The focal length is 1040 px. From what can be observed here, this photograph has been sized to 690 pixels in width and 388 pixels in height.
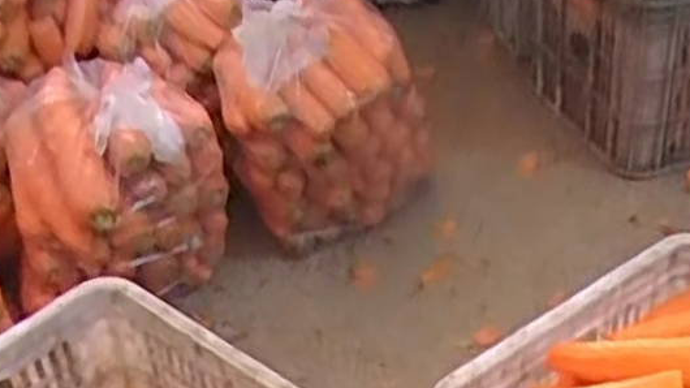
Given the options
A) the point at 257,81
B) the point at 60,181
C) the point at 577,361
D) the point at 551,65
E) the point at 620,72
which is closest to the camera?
the point at 577,361

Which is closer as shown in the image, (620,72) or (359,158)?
(359,158)

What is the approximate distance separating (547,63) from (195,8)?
68.7 cm

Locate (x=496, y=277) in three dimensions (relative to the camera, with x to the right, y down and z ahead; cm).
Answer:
(20.6, 11.4, 141.3)

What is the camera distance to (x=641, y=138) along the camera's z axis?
5.548ft

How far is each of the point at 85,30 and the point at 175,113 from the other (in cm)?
31.8

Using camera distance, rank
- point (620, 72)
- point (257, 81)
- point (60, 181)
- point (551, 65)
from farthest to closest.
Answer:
point (551, 65) > point (620, 72) > point (257, 81) > point (60, 181)

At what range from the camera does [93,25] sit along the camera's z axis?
5.267 ft

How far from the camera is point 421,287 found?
1.379 m

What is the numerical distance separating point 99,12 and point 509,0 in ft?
3.363

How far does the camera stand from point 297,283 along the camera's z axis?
1.368 m

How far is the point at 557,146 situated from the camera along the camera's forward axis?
1.855 meters

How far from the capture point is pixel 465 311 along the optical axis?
4.414 ft

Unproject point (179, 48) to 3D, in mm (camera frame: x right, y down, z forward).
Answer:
(-249, -218, 1559)

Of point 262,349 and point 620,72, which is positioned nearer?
point 262,349

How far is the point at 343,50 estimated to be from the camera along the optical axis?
4.726ft

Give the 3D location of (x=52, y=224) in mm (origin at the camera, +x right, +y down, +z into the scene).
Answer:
(-356, 37, 1259)

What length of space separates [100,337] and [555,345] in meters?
0.444

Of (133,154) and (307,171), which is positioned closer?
(133,154)

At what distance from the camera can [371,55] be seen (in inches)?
56.85

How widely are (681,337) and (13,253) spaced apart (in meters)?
0.868

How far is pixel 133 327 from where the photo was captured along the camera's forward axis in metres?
1.030

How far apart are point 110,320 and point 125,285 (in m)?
0.047
